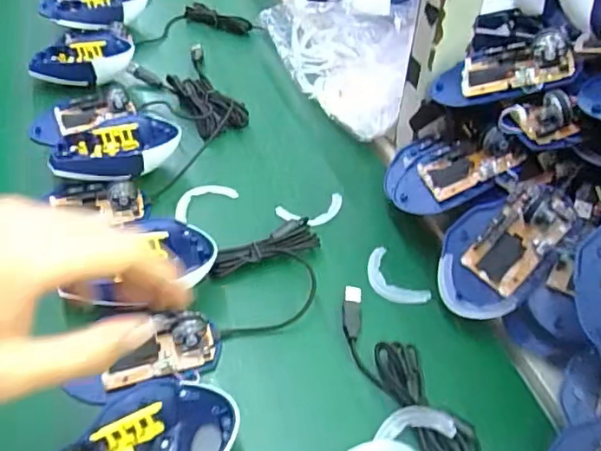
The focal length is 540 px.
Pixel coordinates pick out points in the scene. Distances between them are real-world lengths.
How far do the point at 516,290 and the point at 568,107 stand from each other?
0.135m

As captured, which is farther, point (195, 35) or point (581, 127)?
point (195, 35)

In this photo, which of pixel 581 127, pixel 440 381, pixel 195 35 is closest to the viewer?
pixel 581 127

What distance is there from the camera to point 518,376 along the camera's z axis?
404mm

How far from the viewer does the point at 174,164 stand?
1.869 feet

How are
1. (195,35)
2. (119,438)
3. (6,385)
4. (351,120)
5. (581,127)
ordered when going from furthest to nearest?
(195,35)
(351,120)
(581,127)
(119,438)
(6,385)

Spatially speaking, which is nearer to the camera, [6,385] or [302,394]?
[6,385]

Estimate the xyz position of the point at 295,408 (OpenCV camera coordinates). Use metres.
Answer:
(-0.004, 0.130, 0.385)

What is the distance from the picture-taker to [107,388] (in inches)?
14.83

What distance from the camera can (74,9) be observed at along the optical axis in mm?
690

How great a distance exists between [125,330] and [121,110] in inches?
15.75

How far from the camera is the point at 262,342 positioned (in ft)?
1.354

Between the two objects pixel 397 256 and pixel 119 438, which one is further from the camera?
pixel 397 256

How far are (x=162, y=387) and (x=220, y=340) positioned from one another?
6.7 centimetres

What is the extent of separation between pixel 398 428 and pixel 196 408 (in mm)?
133

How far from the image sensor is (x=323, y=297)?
431 millimetres

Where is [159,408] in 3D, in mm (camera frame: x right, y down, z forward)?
(-89, 116, 343)

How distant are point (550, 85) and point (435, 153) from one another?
0.103 meters

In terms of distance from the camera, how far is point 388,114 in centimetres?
54.6

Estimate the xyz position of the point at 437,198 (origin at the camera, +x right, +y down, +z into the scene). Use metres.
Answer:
(0.110, -0.022, 0.433)

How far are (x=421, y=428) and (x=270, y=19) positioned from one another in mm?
538

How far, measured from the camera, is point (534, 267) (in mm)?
393

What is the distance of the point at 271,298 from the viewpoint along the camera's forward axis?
1.501 feet
